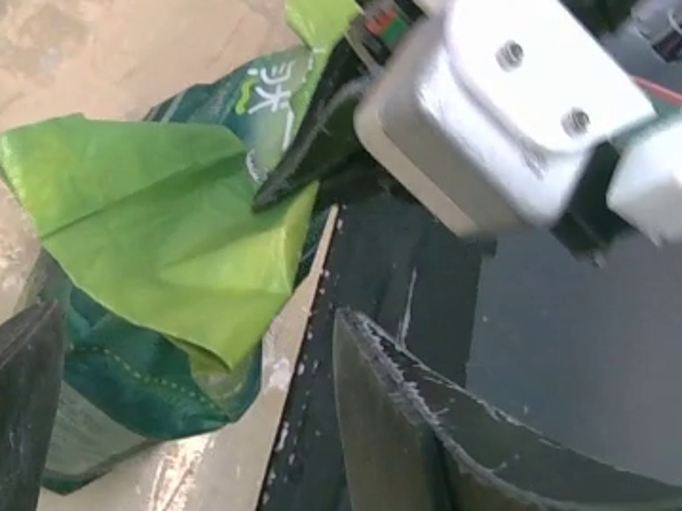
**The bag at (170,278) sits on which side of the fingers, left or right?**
Left

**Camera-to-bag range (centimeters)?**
25.4 cm

